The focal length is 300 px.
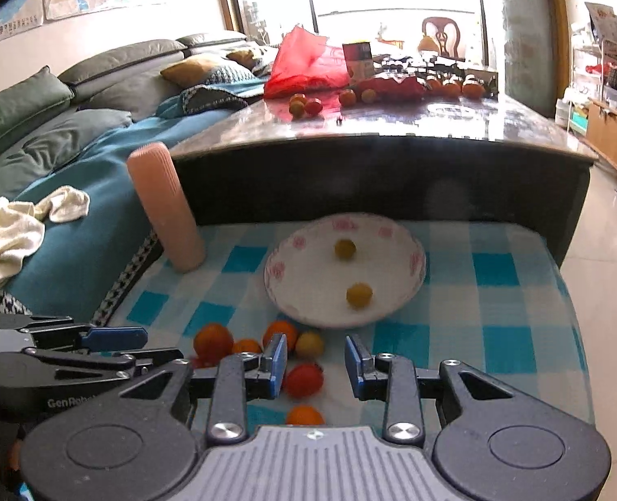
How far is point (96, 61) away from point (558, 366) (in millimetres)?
1653

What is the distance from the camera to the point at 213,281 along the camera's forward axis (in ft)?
1.302

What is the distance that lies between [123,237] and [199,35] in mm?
1819

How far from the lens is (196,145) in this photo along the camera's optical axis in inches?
17.14

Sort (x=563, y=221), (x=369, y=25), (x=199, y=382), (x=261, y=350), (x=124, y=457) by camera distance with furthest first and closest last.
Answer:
(x=369, y=25)
(x=563, y=221)
(x=261, y=350)
(x=199, y=382)
(x=124, y=457)

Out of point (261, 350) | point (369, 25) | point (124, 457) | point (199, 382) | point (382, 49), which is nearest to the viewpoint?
point (124, 457)

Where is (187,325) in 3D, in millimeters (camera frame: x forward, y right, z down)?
(341, -148, 90)

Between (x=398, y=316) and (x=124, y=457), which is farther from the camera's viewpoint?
(x=398, y=316)

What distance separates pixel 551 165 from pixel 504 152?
0.235 ft

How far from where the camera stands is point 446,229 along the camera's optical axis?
37.6cm

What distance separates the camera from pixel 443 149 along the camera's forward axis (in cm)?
31.6

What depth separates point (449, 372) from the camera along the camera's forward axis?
78 mm

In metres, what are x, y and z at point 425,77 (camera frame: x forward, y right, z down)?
(0.547, 0.252, -0.384)

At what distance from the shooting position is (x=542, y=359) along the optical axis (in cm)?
21.2

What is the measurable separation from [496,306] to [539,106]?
275.2cm

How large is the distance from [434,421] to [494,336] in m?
0.119

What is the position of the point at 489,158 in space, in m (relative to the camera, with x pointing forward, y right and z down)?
(0.303, 0.214, -0.114)

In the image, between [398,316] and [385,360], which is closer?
[385,360]

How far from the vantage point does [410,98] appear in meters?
0.462

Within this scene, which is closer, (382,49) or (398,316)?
(398,316)

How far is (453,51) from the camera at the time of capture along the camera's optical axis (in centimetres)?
266.5

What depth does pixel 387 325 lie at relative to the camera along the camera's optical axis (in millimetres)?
293

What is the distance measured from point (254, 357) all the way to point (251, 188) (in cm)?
36.6
